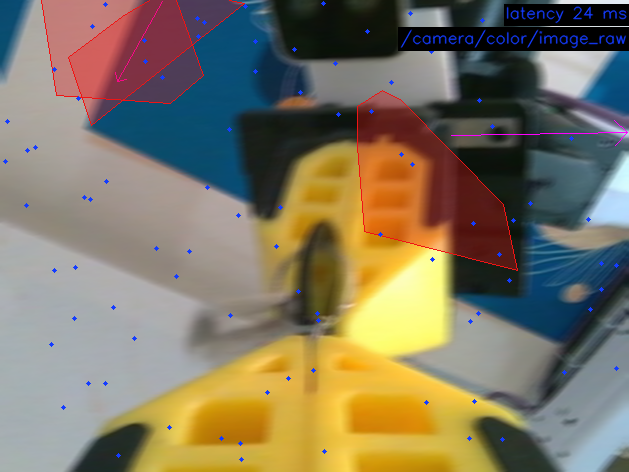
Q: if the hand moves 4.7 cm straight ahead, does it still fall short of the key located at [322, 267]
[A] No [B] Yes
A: [A] No
